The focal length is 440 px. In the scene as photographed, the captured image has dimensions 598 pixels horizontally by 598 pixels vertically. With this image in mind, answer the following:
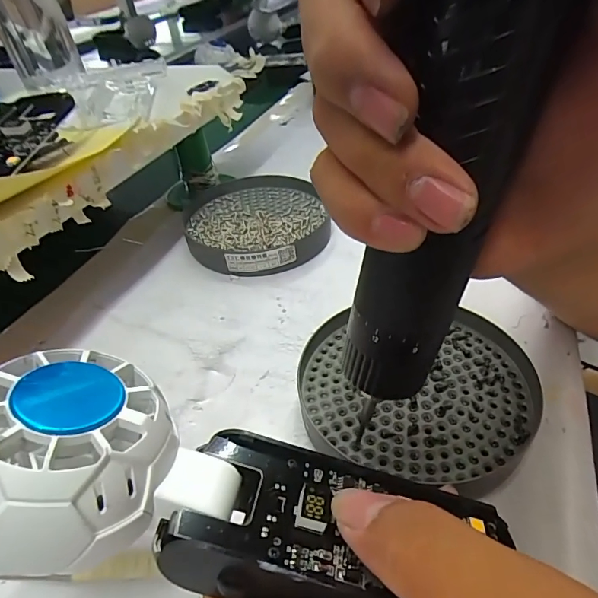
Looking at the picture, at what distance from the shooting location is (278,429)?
220 millimetres

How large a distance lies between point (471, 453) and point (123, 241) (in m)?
0.301

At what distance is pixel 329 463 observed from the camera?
14.9 centimetres

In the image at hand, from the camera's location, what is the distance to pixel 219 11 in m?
1.225

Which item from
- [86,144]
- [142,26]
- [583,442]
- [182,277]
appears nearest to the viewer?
[583,442]

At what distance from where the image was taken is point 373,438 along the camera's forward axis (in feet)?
0.653

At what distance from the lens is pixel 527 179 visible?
12.3 cm

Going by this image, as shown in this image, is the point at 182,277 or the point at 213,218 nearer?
the point at 182,277

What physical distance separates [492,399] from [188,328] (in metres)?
0.179

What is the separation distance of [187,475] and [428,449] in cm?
11.1

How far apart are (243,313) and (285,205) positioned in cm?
12.2

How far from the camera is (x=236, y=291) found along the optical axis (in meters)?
0.306

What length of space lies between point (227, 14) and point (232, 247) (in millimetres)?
1203

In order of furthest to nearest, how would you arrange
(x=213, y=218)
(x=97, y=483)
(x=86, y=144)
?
(x=213, y=218), (x=86, y=144), (x=97, y=483)

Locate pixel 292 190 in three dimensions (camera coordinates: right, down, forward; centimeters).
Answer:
(-0.5, -9.2, 38.4)

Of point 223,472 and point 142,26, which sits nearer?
point 223,472

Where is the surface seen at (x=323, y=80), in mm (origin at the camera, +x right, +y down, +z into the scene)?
(6, -52, 108)

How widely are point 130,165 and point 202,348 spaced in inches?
4.84

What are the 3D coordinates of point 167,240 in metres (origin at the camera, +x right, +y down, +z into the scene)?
(-0.105, -0.047, 0.359)

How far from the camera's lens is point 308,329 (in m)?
0.271

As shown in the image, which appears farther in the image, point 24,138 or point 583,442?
point 24,138

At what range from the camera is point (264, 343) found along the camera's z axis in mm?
266

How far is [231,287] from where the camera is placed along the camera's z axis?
1.012ft
